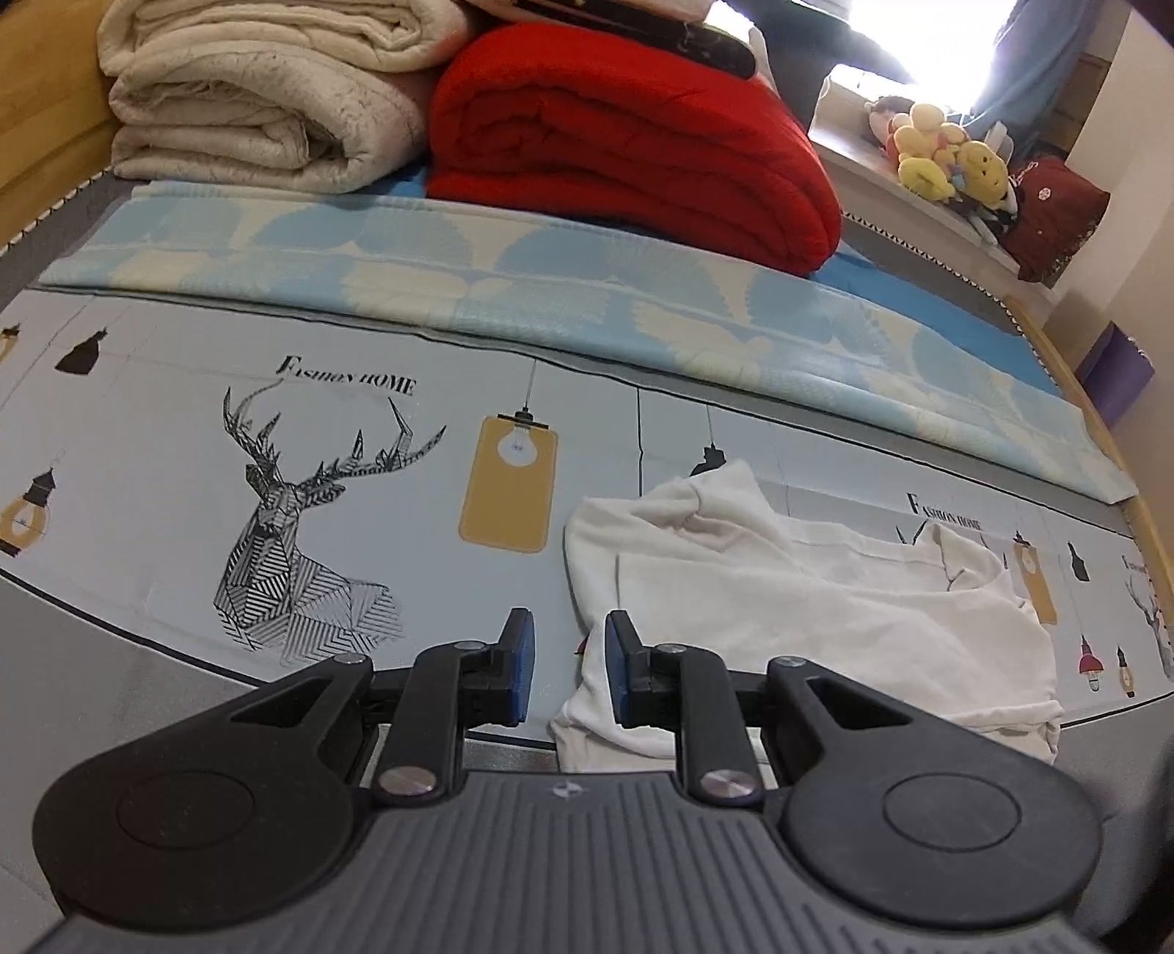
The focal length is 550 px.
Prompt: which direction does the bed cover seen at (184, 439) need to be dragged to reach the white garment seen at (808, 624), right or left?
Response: right

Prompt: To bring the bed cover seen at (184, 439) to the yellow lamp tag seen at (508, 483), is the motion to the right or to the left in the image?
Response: right

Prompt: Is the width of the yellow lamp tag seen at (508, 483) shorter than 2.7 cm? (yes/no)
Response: no

